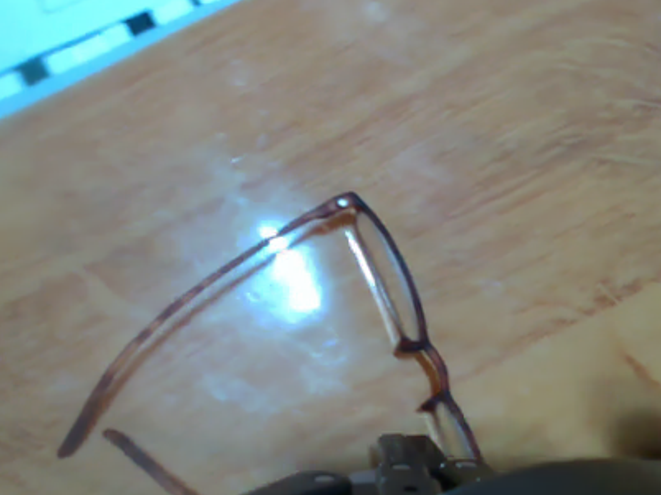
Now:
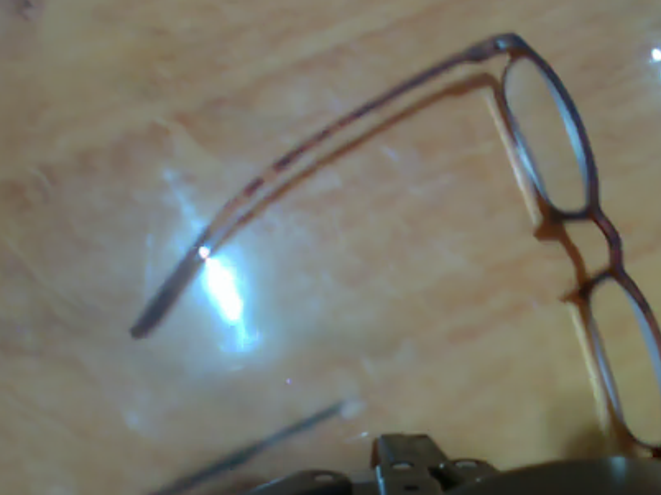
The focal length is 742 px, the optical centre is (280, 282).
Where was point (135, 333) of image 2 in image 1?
[61, 453]
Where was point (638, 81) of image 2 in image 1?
[482, 210]
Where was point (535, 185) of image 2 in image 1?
[390, 310]
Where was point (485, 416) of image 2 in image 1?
out of view
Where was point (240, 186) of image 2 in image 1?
[143, 324]
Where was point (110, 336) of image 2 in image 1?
[42, 456]
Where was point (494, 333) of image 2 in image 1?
[359, 437]
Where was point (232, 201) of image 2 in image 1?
[137, 337]
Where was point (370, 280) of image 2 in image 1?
[254, 397]
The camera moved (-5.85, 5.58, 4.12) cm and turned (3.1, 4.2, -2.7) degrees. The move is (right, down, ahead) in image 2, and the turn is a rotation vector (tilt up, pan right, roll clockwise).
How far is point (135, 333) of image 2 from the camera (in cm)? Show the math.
Same point in image 1: (61, 453)
Lens distortion: small
Without the rotation = (61, 453) rotated by (-3.1, -4.2, 2.7) degrees = (-12, 489)
Disparity in y = 489 - 333 = 156 px
Pixels from centre = 489 - 282 = 207 px
Depth = (focal length * move down - pixels from centre * move ahead) / disparity = (742 * 5.58 - 207 * 4.12) / 156 = (4140.36 - 852.84) / 156 = 3287.52 / 156 = 21.1 cm
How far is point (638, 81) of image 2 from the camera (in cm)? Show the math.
Same point in image 1: (482, 210)
Lens distortion: small
Without the rotation = (482, 210) rotated by (-3.1, -4.2, 2.7) degrees = (426, 259)
Disparity in x = 426 - 638 = -212 px
Pixels from centre = 426 - 280 = 146 px
Depth = (focal length * move right - pixels from centre * move ahead) / disparity = (742 * (-5.85) - 146 * 4.12) / (-212) = (-4340.7 - 601.52) / (-212) = -4942.22 / (-212) = 23.3 cm
